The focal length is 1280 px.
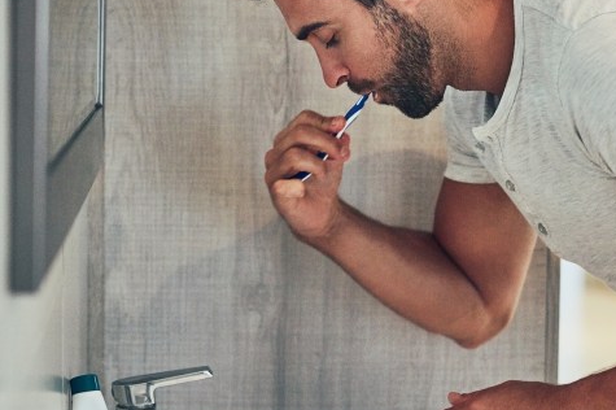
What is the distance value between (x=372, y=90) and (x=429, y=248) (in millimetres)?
274

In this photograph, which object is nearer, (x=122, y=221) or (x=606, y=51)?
(x=606, y=51)

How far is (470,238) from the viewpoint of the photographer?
157cm

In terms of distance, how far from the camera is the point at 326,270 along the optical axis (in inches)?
64.3

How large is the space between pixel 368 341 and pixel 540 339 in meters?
0.22

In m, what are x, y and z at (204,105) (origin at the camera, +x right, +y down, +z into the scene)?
(-0.13, -0.12, 1.60)

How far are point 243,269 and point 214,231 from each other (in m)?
0.06

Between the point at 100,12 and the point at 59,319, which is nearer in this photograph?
the point at 59,319

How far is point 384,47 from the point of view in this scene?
135 cm

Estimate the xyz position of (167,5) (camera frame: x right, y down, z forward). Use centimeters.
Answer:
(-17, -25, 158)

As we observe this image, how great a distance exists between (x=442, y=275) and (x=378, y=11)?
1.24ft

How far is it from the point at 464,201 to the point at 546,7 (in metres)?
0.38

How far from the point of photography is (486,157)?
1.39 metres

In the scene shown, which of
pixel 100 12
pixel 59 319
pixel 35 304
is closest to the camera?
pixel 35 304

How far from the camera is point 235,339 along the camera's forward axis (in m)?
1.64

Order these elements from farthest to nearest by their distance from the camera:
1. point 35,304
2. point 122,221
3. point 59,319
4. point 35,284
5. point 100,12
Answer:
point 122,221 → point 100,12 → point 59,319 → point 35,304 → point 35,284

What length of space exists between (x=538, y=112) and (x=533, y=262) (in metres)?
0.40

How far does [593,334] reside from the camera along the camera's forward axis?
6.26 m

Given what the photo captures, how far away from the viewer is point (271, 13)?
1.58m

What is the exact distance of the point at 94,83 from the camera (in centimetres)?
125

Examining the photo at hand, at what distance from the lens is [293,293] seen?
1.64m

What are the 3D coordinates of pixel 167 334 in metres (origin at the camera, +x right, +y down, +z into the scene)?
(-0.18, 0.16, 1.63)

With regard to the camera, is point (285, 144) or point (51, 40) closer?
point (51, 40)
